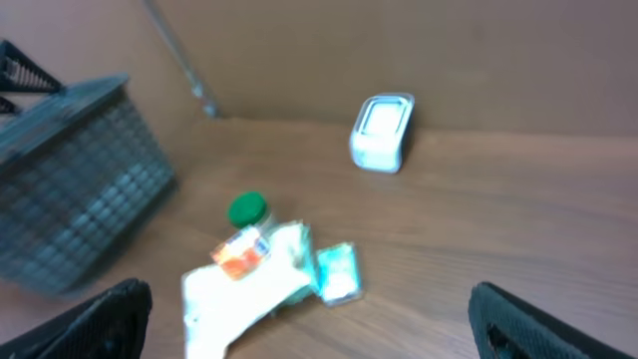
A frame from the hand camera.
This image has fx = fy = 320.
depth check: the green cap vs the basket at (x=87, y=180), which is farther basket
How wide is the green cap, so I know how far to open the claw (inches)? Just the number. 2.6
